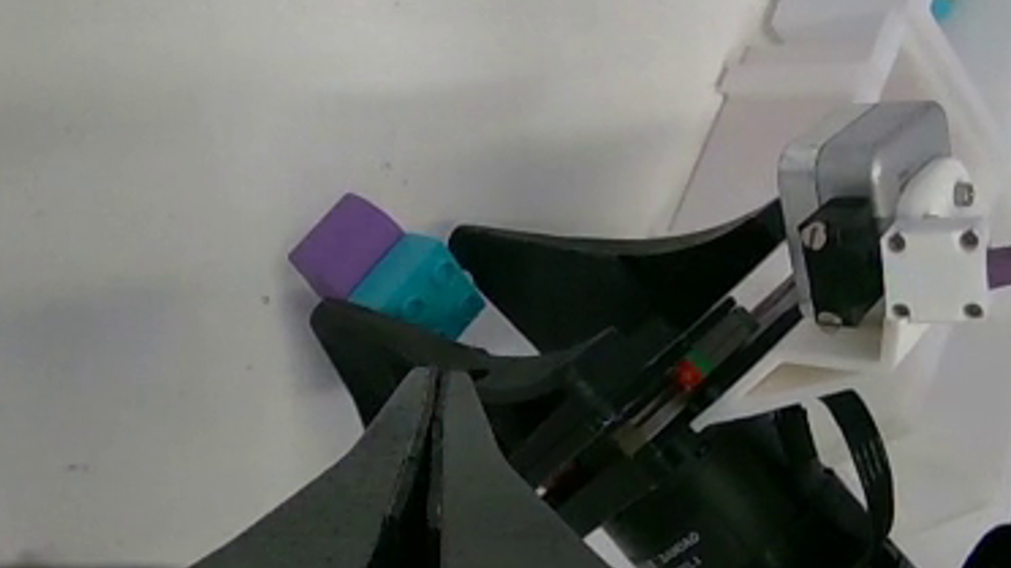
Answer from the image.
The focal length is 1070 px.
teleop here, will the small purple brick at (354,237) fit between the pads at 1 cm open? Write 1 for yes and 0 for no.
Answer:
0
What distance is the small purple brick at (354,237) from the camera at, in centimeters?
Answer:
It's about 34.5 cm away.
